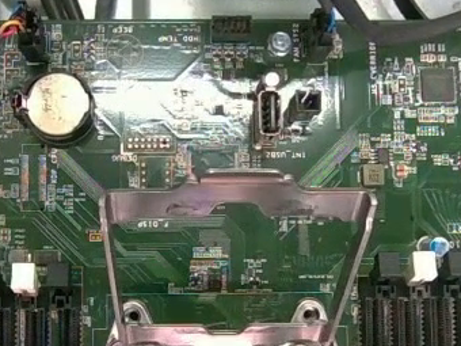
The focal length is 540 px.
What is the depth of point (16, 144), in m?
0.172
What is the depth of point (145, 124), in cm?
17.3
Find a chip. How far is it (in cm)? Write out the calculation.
Position in the image: (438, 79)
Edges: (438, 68), (438, 102)
Size in pixels = 102 - 68 = 34 px
Actual size ≈ 1.1 cm
Depth = focal length * actual size / size in pixels = 540 * 1.1 / 34 = 17.5 cm
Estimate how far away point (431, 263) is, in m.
0.153
